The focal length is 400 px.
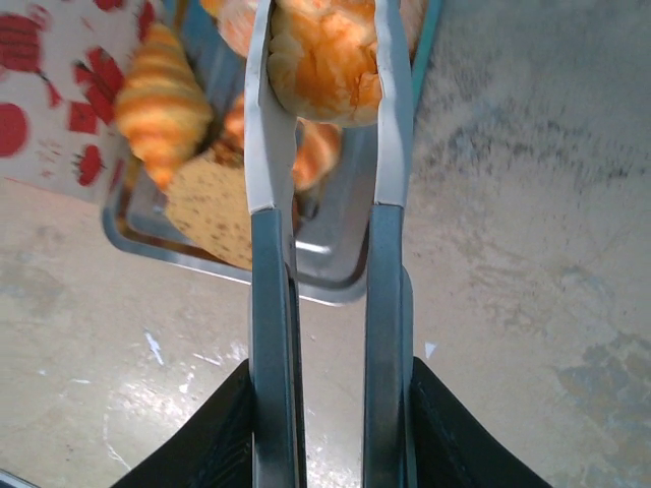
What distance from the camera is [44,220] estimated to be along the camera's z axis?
1.256ft

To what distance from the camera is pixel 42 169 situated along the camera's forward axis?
1.020 ft

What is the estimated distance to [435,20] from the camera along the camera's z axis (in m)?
0.360

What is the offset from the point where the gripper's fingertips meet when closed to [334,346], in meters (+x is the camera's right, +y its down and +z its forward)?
(0.006, 0.057, 0.246)

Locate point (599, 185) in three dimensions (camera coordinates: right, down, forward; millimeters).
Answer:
(232, -48, 334)

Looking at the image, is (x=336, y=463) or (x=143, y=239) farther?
(x=143, y=239)

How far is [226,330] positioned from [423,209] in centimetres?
20.3

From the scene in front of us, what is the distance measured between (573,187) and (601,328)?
0.389 ft

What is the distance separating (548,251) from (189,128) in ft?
1.055

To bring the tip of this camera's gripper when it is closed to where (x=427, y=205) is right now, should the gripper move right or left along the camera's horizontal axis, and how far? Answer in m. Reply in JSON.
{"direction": "right", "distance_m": 0.087}

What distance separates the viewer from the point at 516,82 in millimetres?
351

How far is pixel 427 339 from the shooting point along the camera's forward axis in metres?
0.334

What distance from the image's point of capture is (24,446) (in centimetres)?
35.9

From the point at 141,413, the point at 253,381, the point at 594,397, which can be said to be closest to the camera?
the point at 253,381

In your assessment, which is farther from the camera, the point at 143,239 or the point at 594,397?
the point at 143,239

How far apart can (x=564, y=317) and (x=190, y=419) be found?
33.9cm

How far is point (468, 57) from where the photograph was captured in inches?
14.11

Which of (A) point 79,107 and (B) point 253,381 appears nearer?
(B) point 253,381

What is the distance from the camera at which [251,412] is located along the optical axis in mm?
86

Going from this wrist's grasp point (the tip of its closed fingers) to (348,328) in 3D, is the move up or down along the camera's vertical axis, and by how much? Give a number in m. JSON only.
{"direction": "down", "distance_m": 0.042}

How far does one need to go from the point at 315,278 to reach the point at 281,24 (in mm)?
255

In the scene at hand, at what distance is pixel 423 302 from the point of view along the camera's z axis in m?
0.338

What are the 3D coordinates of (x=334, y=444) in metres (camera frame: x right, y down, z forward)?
(0.007, 0.170, 0.332)

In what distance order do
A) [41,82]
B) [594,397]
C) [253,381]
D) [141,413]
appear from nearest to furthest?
[253,381] → [41,82] → [594,397] → [141,413]

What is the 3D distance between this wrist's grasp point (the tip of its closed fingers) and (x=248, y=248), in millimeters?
244

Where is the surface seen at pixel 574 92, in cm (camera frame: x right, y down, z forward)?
(21.7, -13.1, 34.5)

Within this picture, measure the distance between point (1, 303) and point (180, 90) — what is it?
0.268 meters
